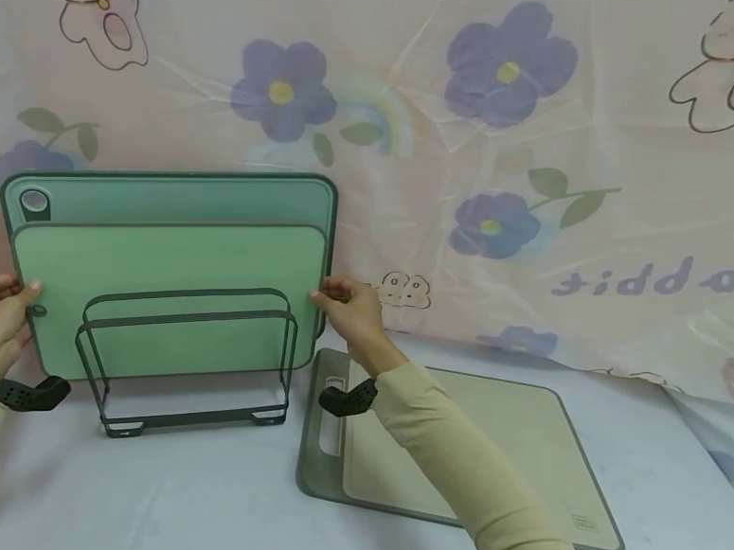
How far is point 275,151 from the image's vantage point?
51.6cm

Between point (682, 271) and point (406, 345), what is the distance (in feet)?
1.225

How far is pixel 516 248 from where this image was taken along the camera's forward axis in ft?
1.978

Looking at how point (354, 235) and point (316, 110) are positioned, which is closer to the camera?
point (316, 110)

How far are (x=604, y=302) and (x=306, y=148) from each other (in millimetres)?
464

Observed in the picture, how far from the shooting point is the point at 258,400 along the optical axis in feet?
1.930

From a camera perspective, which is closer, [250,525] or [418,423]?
[418,423]

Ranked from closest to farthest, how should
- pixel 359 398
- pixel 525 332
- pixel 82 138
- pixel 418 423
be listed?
pixel 418 423 → pixel 359 398 → pixel 82 138 → pixel 525 332

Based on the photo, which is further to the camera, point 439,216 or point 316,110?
point 439,216

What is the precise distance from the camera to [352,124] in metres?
0.498

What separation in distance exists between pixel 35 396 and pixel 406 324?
55.2cm

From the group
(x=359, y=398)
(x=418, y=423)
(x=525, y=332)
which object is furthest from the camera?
(x=525, y=332)

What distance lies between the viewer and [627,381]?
0.802 metres

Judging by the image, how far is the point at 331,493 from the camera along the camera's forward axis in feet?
1.725

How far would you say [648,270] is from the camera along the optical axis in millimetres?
632

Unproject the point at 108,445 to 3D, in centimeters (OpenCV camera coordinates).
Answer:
(-31.8, 23.8, 50.3)

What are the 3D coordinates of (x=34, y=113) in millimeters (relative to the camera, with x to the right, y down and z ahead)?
(-406, -222, 471)

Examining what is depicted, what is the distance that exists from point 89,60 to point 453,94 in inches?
15.72

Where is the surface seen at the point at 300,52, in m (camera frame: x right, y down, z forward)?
(-0.068, -0.251, 0.438)

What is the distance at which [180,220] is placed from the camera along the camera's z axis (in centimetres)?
51.5

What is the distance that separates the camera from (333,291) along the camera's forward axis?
0.568 m

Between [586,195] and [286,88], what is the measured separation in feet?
1.181

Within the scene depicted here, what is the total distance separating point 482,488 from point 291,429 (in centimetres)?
30.1
